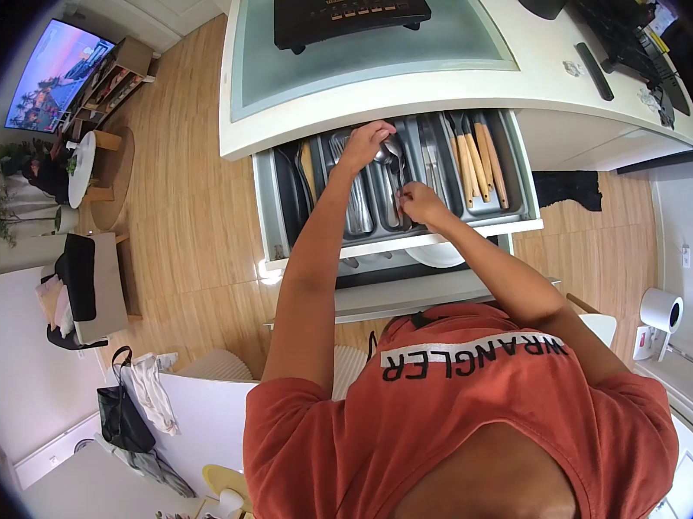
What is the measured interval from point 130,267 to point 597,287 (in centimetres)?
325.6

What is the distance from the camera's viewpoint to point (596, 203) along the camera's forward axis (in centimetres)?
97.3

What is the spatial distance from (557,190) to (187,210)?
214.5 centimetres

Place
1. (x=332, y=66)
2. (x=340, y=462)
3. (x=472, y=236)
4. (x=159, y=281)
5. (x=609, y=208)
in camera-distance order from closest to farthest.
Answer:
(x=340, y=462), (x=472, y=236), (x=332, y=66), (x=609, y=208), (x=159, y=281)

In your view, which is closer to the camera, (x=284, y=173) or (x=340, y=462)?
(x=340, y=462)

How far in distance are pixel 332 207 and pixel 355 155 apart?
0.106 m

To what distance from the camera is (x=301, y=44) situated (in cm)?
38.7

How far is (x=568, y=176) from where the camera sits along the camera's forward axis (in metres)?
0.977

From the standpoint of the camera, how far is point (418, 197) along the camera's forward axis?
1.290 ft

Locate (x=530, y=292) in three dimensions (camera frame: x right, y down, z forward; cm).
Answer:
(23.3, 3.9, 27.7)

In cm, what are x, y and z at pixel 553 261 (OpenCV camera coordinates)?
(105.8, -0.4, 106.3)

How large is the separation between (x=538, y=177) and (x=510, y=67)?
3.126ft

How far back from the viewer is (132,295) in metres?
1.670

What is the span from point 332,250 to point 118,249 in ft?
7.067

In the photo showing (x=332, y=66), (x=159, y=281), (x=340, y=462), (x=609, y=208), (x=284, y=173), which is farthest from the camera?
(x=159, y=281)

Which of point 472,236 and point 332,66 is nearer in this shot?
point 472,236

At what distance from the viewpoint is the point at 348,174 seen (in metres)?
0.420

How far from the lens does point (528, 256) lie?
3.630ft

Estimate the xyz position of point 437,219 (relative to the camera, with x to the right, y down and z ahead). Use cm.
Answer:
(13.2, -6.0, 36.9)

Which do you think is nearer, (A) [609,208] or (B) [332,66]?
(B) [332,66]

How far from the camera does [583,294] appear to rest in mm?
1009

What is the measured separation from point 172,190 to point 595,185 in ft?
8.633

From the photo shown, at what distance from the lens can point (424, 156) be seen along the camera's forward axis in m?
0.516
